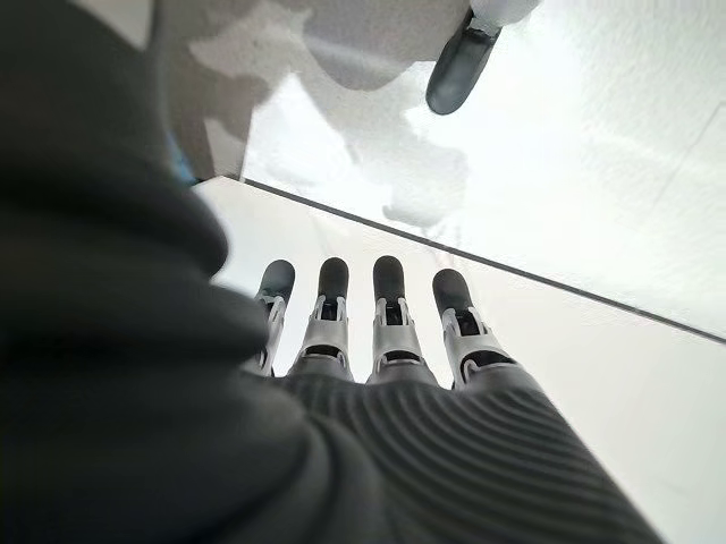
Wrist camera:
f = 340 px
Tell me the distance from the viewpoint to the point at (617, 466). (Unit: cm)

23.8 cm

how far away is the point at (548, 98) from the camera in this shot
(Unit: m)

0.470 m

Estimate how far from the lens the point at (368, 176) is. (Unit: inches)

21.5 in

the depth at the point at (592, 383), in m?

0.315 m

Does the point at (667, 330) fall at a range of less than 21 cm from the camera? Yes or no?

no

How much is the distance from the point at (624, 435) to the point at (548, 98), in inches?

17.0 in

